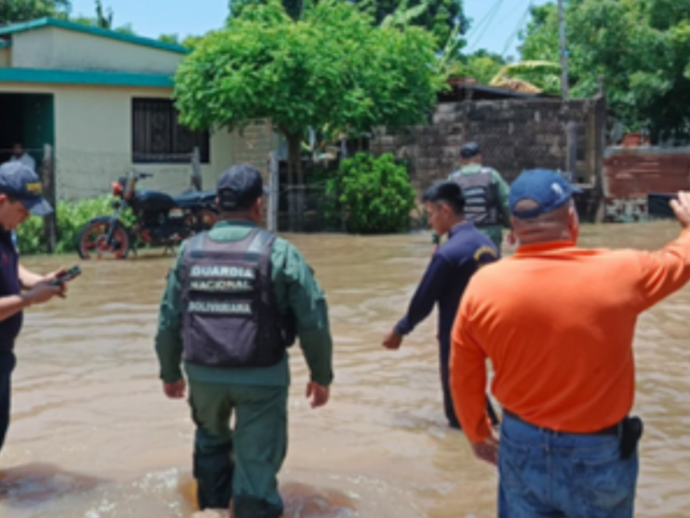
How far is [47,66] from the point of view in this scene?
64.1 feet

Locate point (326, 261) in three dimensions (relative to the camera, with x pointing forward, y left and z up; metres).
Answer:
(15.28, 0.28, -0.03)

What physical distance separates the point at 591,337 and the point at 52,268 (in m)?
11.6

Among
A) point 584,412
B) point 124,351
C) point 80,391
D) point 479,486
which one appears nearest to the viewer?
point 584,412

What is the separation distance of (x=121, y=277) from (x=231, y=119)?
551 cm

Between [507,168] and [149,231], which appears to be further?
[507,168]

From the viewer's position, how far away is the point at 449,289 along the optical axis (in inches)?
238

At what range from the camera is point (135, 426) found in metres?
6.70

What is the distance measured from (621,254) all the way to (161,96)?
1805 cm

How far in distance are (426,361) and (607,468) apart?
522 centimetres

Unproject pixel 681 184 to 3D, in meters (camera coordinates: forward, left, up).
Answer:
(23.33, -7.04, 1.57)

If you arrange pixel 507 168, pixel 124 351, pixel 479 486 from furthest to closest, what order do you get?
pixel 507 168 > pixel 124 351 > pixel 479 486

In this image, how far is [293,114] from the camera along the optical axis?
18.1 metres

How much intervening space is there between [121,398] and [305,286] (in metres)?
3.42

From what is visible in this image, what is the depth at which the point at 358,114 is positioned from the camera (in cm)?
1860

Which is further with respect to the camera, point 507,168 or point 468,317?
point 507,168

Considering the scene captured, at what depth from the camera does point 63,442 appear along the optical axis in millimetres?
6263

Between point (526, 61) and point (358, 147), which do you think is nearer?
point (358, 147)

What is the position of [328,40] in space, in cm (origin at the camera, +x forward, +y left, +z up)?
(1873, 30, 382)

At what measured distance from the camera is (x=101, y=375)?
26.6ft

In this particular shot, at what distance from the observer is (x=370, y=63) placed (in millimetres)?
19279

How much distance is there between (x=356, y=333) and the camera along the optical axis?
9889 mm

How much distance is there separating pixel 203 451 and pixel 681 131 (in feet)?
76.6
